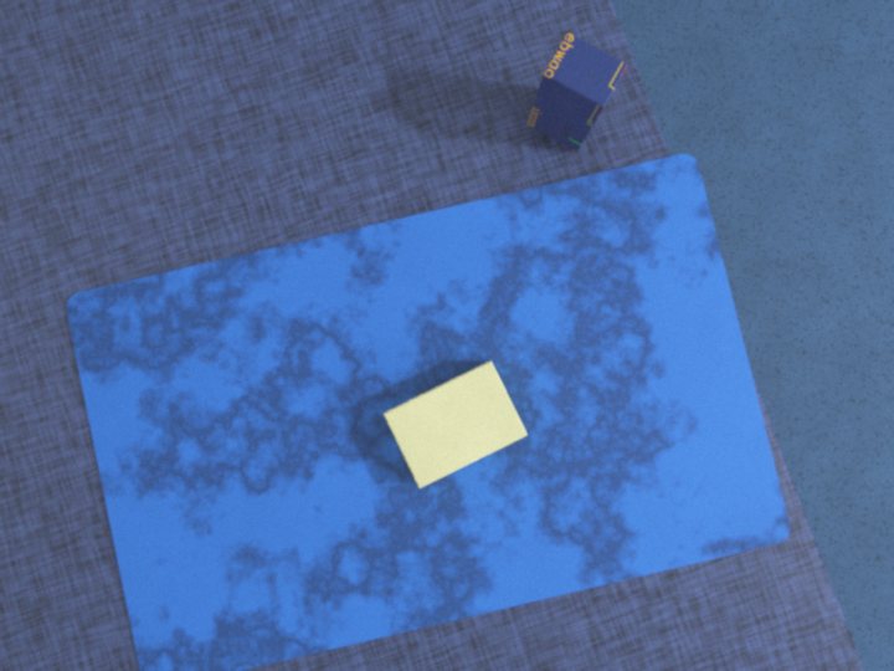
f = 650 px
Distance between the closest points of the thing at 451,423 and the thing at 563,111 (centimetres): 15.3
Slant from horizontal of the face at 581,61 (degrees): 0
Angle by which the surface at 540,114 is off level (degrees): 90
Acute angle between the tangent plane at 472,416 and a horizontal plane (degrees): 0
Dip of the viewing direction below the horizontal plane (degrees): 87
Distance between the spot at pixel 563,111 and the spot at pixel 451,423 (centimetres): 20.3
